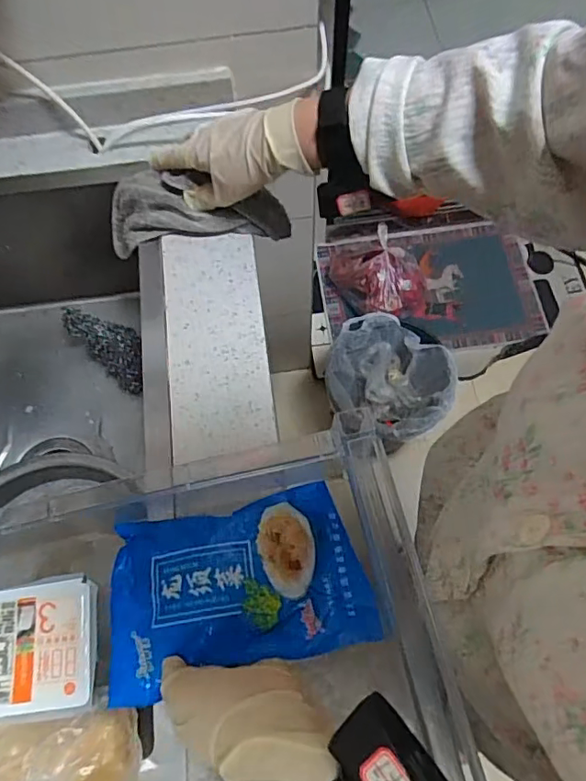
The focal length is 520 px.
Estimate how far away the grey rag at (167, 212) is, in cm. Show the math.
Edges: (111, 227), (283, 206)
Actual size ≈ 18.8 cm
Size in pixels = √((283 − 111)² + (227 − 206)²) = 173 px
Depth = focal length × actual size / size in pixels = 520 × 18.8 / 173 = 56.5 cm
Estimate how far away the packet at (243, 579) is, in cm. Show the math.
Edges: (109, 658), (376, 597)
Actual size ≈ 20.9 cm
Size in pixels = √((376 − 109)² + (658 − 597)²) = 274 px
Depth = focal length × actual size / size in pixels = 520 × 20.9 / 274 = 39.7 cm
